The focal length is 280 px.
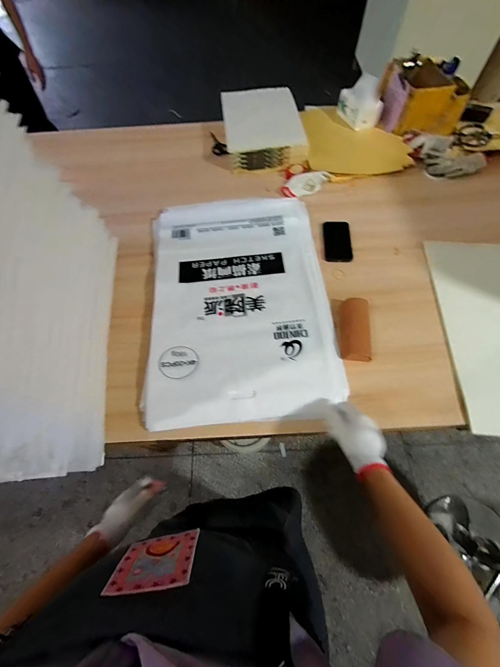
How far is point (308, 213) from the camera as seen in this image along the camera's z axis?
2.852 ft

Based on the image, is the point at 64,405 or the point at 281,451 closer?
the point at 64,405

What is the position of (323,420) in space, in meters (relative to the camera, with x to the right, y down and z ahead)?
(0.145, 0.169, 0.553)

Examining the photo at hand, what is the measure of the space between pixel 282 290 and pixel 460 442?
3.819 feet

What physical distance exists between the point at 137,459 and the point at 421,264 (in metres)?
1.36

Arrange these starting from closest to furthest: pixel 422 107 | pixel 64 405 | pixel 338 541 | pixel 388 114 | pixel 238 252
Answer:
pixel 64 405 → pixel 238 252 → pixel 422 107 → pixel 388 114 → pixel 338 541

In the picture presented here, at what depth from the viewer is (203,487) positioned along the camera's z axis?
1.26m

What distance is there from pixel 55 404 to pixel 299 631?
1.483 feet

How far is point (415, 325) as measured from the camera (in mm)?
683

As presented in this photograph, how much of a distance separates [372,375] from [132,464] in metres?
1.16

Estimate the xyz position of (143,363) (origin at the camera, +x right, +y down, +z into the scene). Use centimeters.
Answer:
(-25.5, 7.1, 67.4)

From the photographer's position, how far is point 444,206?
870 mm

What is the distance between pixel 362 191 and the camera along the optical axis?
0.92 meters

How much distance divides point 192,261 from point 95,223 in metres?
0.26

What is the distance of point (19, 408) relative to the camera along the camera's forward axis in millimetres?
405

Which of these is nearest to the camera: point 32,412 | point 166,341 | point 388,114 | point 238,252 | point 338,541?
point 32,412

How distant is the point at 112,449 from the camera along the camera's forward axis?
1293 millimetres

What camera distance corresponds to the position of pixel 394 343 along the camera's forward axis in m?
0.68

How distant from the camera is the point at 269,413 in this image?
0.59m

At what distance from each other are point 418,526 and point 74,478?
4.622 feet

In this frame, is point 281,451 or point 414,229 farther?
point 281,451

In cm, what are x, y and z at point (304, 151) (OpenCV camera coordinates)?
(18.0, -60.2, 93.7)

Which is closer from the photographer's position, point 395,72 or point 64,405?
point 64,405
